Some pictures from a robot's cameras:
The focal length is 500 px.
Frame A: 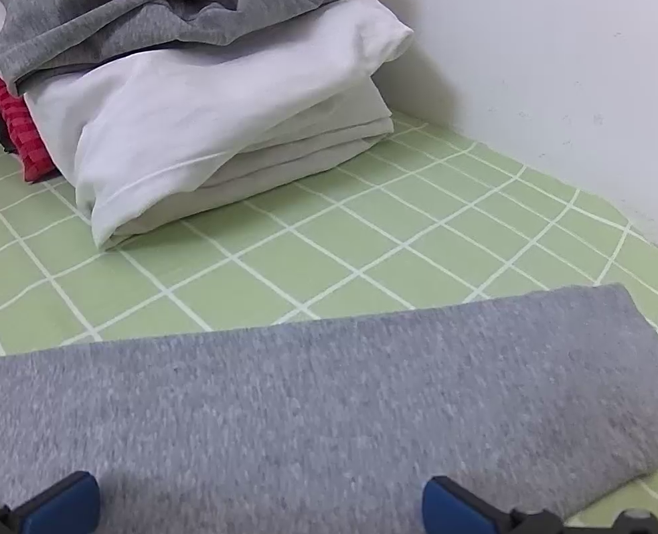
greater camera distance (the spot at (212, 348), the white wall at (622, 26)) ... the white wall at (622, 26)
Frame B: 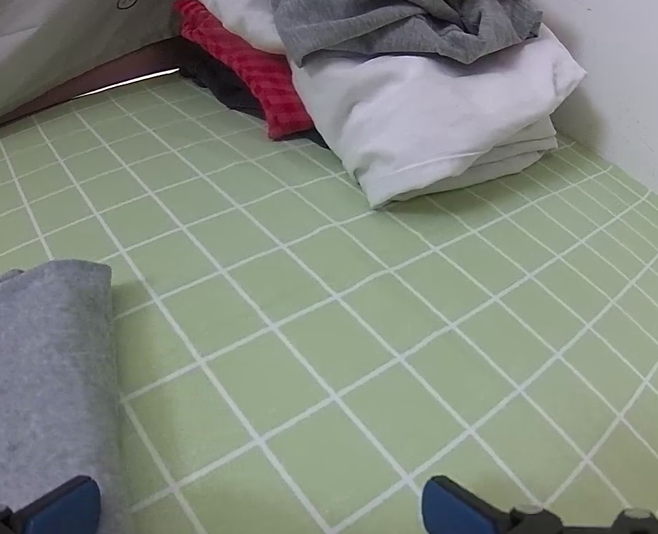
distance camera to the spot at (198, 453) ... 17.7 cm
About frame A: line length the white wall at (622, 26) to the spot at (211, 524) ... 36.4 cm
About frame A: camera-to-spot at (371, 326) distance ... 20.5 cm
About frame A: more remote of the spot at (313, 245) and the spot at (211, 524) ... the spot at (313, 245)
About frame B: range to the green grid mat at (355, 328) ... 23.5 cm
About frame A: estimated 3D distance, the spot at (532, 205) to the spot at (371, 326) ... 18.8 cm
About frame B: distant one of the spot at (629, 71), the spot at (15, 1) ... the spot at (629, 71)
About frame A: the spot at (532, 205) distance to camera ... 32.7 cm
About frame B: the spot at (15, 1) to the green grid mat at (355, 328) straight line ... 37.8 cm
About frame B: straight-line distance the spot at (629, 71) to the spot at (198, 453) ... 47.6 cm
